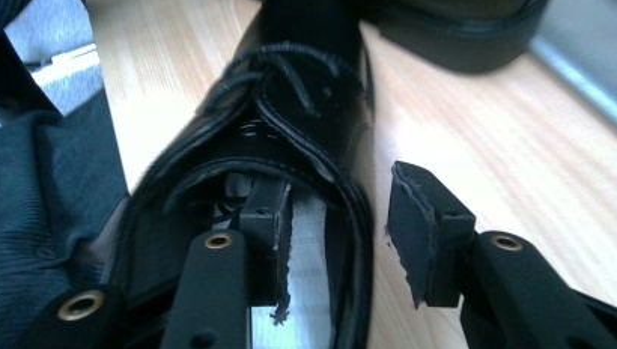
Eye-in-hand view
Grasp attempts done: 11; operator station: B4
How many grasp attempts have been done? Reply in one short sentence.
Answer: 11 grasp attempts have been done.
Tell me if the point at x=176, y=100 is farther away than the point at x=429, y=265. (Y/N)
Answer: Y
Would you say the spot at pixel x=44, y=197 sits under 20 inches away from the camera? (Y/N)
Answer: Y
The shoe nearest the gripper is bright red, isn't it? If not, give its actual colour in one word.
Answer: Black
please estimate depth for the point at x=30, y=197
In inches, please. Number only.
Answer: 8.7
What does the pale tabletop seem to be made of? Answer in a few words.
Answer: Wood or wood-look laminate
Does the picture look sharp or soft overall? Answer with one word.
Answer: Soft
